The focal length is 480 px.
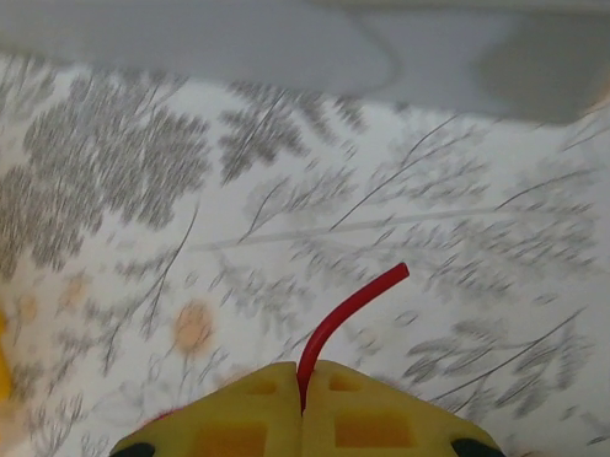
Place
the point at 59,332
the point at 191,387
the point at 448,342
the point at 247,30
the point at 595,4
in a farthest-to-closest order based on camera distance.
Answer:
1. the point at 59,332
2. the point at 191,387
3. the point at 448,342
4. the point at 247,30
5. the point at 595,4

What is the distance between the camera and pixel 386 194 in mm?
187

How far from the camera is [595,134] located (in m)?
0.17

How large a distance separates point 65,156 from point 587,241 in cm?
23.5

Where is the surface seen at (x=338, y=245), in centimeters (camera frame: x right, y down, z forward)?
(1.3, 0.6, 19.0)

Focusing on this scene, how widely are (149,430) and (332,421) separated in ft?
0.09

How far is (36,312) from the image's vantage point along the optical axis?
231 millimetres

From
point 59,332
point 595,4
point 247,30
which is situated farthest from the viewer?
point 59,332

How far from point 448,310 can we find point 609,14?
106 mm

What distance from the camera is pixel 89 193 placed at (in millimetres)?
233

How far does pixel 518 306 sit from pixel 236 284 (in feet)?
0.35

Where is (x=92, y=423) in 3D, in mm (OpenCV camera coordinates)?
(-93, 85, 212)

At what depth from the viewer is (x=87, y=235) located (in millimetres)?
229

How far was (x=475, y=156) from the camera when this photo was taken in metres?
0.18

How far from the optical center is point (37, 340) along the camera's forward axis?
0.23m

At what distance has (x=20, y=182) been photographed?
0.814 feet

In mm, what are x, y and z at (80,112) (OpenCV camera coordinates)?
(-116, -60, 243)

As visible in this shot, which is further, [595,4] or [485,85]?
[485,85]

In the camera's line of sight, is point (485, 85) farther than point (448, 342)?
No

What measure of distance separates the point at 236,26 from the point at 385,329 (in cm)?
11.8

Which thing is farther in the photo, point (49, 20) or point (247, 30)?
point (49, 20)

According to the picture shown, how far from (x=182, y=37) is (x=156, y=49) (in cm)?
2.7

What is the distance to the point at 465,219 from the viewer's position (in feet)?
0.58
